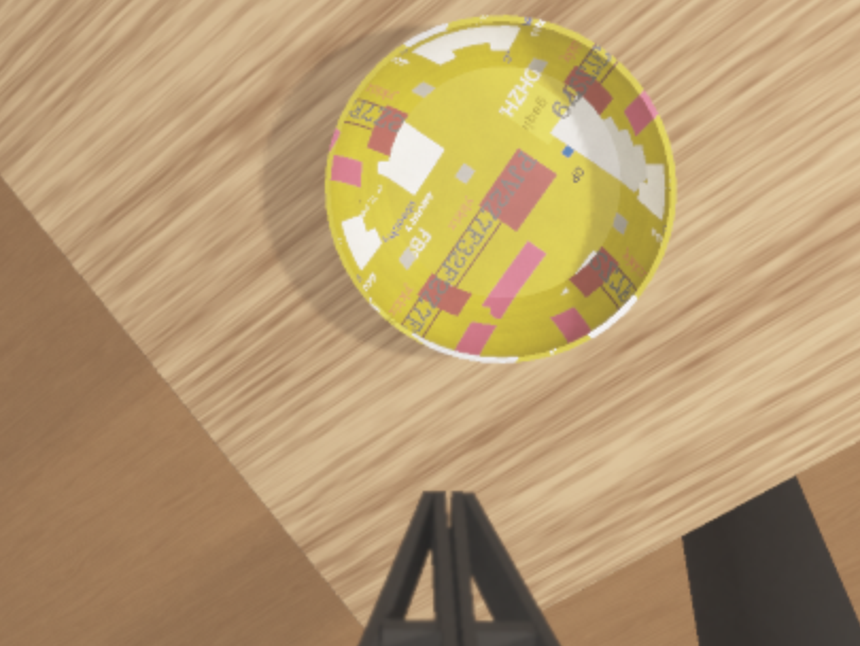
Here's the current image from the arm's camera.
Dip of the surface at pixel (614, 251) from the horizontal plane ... 49°
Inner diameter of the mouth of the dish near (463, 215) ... 11.9 cm
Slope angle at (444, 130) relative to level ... 0°
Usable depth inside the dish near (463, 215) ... 2.5 cm
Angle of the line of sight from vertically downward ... 21°
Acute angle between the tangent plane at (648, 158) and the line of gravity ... 33°
